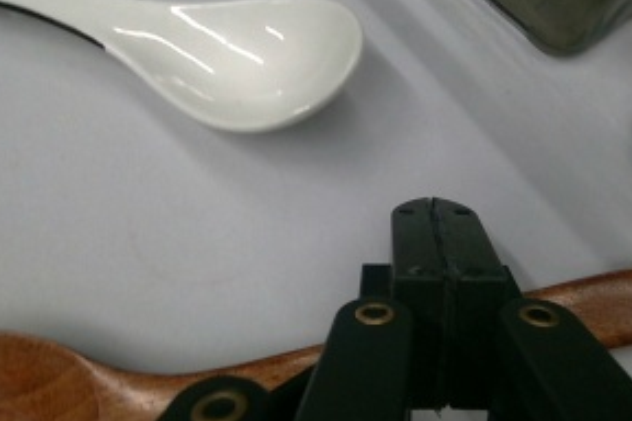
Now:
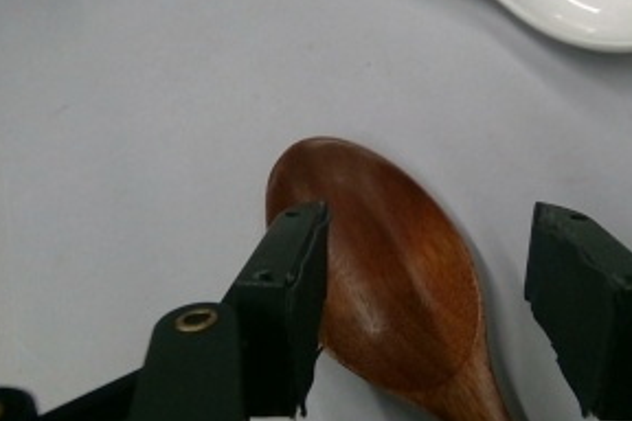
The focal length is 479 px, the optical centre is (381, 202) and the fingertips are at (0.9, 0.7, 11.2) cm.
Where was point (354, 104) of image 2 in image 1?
out of view
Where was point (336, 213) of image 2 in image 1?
out of view
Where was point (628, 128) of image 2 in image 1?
[283, 207]
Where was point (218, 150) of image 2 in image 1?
out of view
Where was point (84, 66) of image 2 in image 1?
out of view
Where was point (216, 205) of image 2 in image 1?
out of view
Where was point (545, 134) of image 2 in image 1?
[192, 227]
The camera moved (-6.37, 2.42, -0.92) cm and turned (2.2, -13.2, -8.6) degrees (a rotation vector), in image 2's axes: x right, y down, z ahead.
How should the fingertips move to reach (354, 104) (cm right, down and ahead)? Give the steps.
Same point in image 1: out of view, so can't triangulate
Depth by eye ≈ 14.5 cm
Right of the camera = (x − centre x) × depth ÷ focal length = (354 − 381) × 14.5 ÷ 479 = -0.8 cm
Down from the camera = (y − centre y) × depth ÷ focal length = (104 − 202) × 14.5 ÷ 479 = -3.0 cm
Offset = (right, down, depth) − fingertips = (-0.8, -3.0, 14.5) − (0.9, 0.7, 11.2) = (-1.7, -3.7, 3.3) cm
Would closing now pinch that exact spot? no
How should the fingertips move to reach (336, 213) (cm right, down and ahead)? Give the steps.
Same point in image 1: out of view, so can't triangulate
Depth by eye ≈ 10.3 cm
Right of the camera = (x − centre x) × depth ÷ focal length = (336 − 381) × 10.3 ÷ 479 = -1.0 cm
Down from the camera = (y − centre y) × depth ÷ focal length = (213 − 202) × 10.3 ÷ 479 = 0.2 cm
Offset = (right, down, depth) − fingertips = (-1.0, 0.2, 10.3) − (0.9, 0.7, 11.2) = (-1.9, -0.5, -0.9) cm
Would closing now pinch that exact spot? yes
